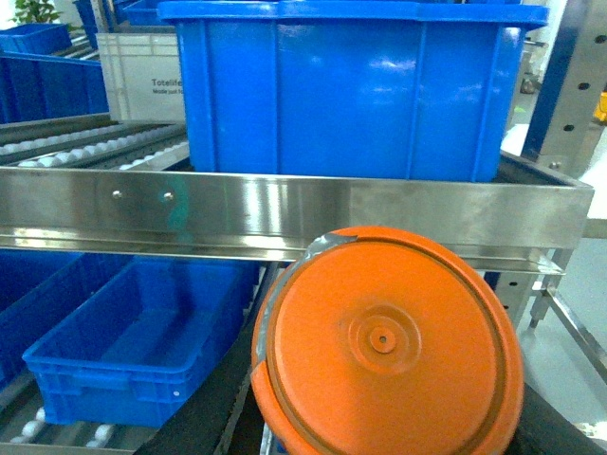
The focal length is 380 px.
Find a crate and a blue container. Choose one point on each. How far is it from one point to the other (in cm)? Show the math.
Crate: at (338, 89), depth ≈ 35.8 cm
Blue container: at (45, 286), depth ≈ 94.4 cm
Gap in the image plane ≈ 73.6 cm
Depth gap = 94.4 − 35.8 = 58.6 cm
Distance = √(gap in the image plane² + depth gap²) = √(73.6² + 58.6²) = 94.1 cm
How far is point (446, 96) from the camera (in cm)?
35.6
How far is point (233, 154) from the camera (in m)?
0.392
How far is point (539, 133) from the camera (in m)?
0.494
